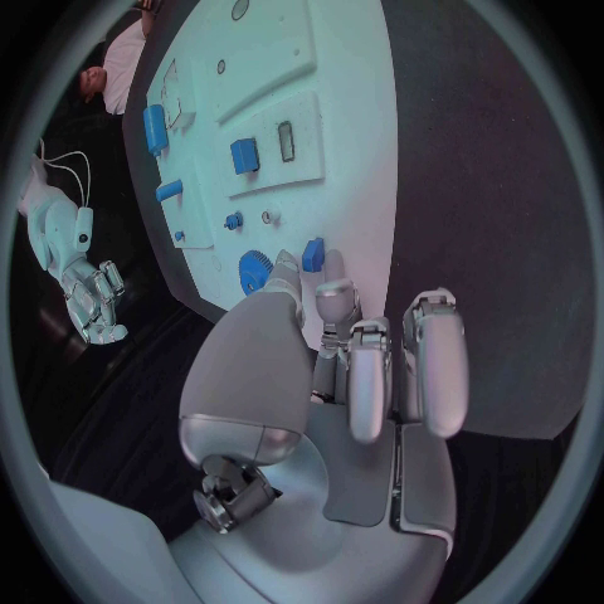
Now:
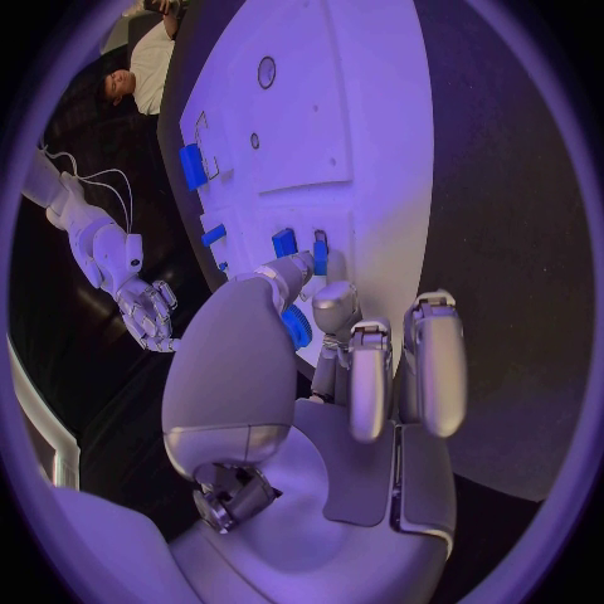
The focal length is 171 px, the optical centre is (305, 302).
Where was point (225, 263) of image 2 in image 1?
[182, 232]
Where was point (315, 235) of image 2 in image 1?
[277, 132]
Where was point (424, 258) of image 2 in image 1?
[397, 122]
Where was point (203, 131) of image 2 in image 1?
[170, 83]
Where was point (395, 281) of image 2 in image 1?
[371, 157]
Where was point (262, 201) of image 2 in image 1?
[222, 131]
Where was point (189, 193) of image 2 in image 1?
[149, 171]
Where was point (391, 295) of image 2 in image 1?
[369, 177]
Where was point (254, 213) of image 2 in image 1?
[213, 150]
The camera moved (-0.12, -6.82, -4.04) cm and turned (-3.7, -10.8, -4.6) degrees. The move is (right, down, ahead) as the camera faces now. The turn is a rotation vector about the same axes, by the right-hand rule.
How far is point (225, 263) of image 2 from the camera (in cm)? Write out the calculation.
In image 1: (182, 232)
Lens distortion: too large to triangulate
Estimated depth ~ 31.3 cm
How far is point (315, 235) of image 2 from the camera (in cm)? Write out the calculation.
In image 1: (277, 132)
Lens distortion: too large to triangulate
Estimated depth ~ 14.2 cm
